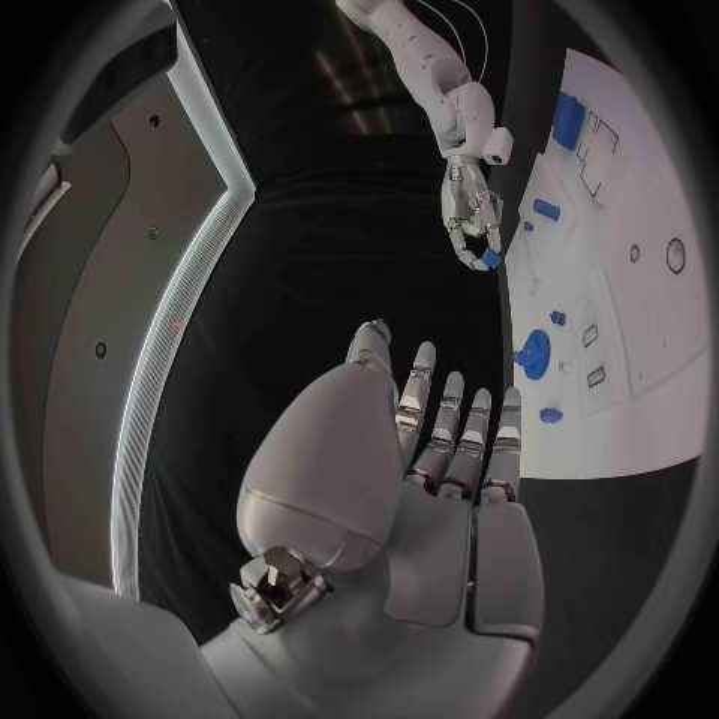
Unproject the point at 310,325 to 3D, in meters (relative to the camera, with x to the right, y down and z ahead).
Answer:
(-0.202, -0.113, 0.784)

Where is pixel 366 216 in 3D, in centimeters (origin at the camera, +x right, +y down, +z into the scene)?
(2.0, -59.3, 94.3)

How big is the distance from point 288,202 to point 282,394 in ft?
3.516

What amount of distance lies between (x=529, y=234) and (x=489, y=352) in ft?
1.386

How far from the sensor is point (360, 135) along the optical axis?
968mm

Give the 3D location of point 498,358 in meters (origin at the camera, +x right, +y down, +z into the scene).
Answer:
(0.460, -0.008, 0.604)

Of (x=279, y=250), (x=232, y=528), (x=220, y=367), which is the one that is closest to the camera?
(x=232, y=528)

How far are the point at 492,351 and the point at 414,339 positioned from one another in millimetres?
276

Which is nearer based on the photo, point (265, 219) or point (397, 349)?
point (397, 349)

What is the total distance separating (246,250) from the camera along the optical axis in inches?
42.54

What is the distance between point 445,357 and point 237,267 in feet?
3.887

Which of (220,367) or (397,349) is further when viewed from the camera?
(220,367)

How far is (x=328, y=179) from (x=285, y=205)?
1.076 feet

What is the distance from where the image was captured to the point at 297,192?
1192mm

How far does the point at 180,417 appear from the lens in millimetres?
793

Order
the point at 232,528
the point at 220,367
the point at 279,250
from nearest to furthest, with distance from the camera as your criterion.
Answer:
the point at 232,528, the point at 220,367, the point at 279,250

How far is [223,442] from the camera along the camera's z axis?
0.703 m

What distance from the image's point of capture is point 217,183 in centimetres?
100.2

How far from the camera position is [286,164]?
3.849ft

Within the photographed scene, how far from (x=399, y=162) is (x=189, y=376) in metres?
1.585

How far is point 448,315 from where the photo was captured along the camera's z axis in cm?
68.8

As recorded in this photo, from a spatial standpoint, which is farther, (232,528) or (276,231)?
(276,231)

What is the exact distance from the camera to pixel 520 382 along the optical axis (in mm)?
264
